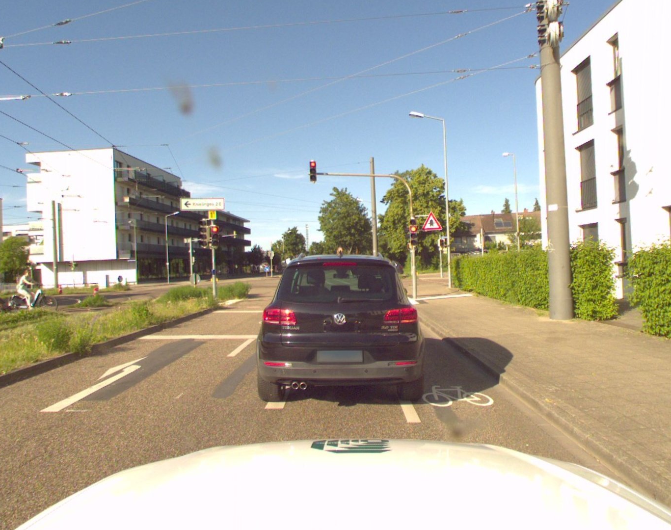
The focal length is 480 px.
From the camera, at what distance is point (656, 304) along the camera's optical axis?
7.96 meters

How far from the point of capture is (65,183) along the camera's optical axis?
57.5 meters

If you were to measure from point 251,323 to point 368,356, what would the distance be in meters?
8.21

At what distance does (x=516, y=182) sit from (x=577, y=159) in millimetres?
14092

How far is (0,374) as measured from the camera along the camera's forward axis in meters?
6.53

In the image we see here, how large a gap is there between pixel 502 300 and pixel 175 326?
32.7 ft

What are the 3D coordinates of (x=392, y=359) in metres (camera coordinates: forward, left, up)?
(4.73, -0.57, -0.93)

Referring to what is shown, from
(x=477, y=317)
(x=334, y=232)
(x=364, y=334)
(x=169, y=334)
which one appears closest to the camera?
(x=364, y=334)

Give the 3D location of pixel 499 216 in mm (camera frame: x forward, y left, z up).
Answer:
(74803, -25943, 7675)

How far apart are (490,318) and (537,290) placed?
2329 mm

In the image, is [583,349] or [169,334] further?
[169,334]

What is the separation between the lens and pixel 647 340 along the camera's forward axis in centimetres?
759

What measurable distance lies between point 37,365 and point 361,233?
206 ft

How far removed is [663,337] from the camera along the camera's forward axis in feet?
25.2

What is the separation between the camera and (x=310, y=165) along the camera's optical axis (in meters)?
19.5

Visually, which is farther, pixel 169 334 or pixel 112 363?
pixel 169 334

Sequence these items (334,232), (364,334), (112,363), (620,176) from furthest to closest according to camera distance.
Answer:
(334,232), (620,176), (112,363), (364,334)

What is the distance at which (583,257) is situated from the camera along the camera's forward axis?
34.0 ft

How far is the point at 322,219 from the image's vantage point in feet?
232

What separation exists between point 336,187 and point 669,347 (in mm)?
62235

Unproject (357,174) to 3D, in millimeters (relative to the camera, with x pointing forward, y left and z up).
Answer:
(19648, -882, 3715)

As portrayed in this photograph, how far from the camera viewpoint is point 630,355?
656cm

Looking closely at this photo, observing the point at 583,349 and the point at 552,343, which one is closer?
the point at 583,349
